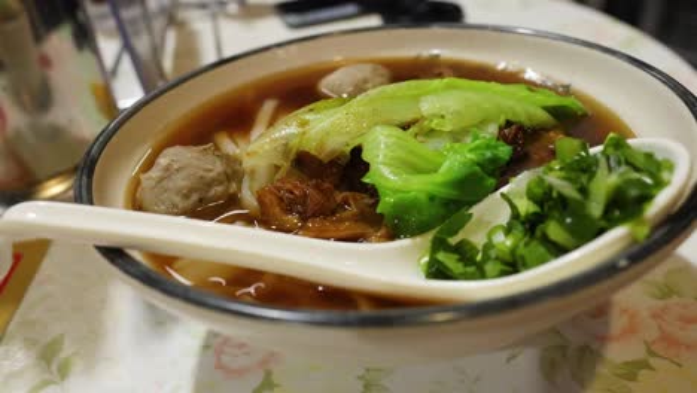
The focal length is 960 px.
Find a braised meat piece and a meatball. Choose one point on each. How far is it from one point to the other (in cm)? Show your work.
Braised meat piece: at (323, 201), depth ≈ 31.5 cm
Meatball: at (185, 180), depth ≈ 32.3 cm
Offset in the image plane ≈ 4.7 cm
Depth offset = 32.3 - 31.5 = 0.8 cm
Total distance = √(offset in the image plane² + depth offset²) = √(4.7² + 0.8²) = 4.8 cm
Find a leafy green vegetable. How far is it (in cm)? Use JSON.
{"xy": [404, 110], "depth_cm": 33.5}
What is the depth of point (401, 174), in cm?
30.0
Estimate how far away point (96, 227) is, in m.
0.273
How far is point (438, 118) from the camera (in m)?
0.327
